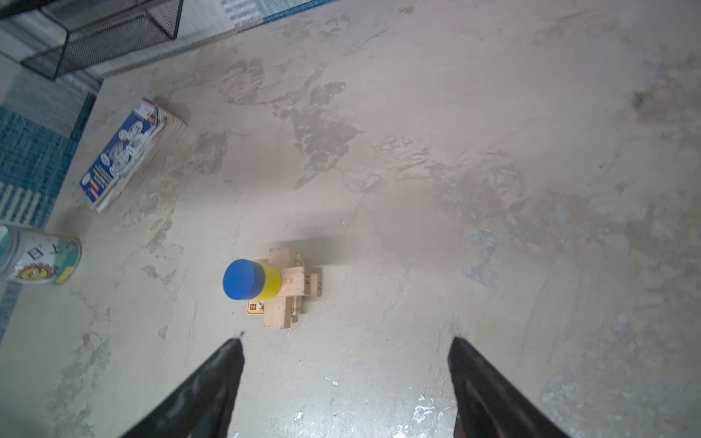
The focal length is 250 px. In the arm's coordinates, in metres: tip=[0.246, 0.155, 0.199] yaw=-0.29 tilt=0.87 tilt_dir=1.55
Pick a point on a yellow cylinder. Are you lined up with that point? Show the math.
Yellow cylinder: pixel (271, 283)
Spot straight below the gripper: (398, 330)
Gap right in the image ≈ -0.098 m
Gap up in the image ≈ 0.040 m
Image right, in the arm's axes = (cos(yaw), sin(yaw)) = (cos(-0.29), sin(-0.29)) = (0.958, -0.286)
Image up, in the arm's axes = (-sin(yaw), cos(yaw)) = (0.286, 0.958)
Move = gap right × image right + gap up × image up = -0.098 × (0.958, -0.286) + 0.040 × (0.286, 0.958) = (-0.082, 0.066) m
Goal = tip + move = (0.246, 0.155) + (-0.082, 0.066) = (0.164, 0.221) m
Distance to move = √((-0.082)² + 0.066²) = 0.105 m
Lined up (within 0.02 m)? 0.105 ≥ 0.02, so no
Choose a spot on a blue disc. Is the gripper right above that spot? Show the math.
Blue disc: pixel (243, 279)
Spot straight below the gripper: (398, 330)
Gap right in the image ≈ -0.107 m
Gap up in the image ≈ 0.040 m
Image right, in the arm's axes = (cos(yaw), sin(yaw)) = (cos(-0.29), sin(-0.29)) = (0.958, -0.286)
Image up, in the arm's axes = (-sin(yaw), cos(yaw)) = (0.286, 0.958)
Move = gap right × image right + gap up × image up = -0.107 × (0.958, -0.286) + 0.040 × (0.286, 0.958) = (-0.091, 0.069) m
Goal = tip + move = (0.246, 0.155) + (-0.091, 0.069) = (0.155, 0.224) m
Distance to move = √((-0.091)² + 0.069²) = 0.114 m
Lined up (within 0.02 m)? 0.114 ≥ 0.02, so no
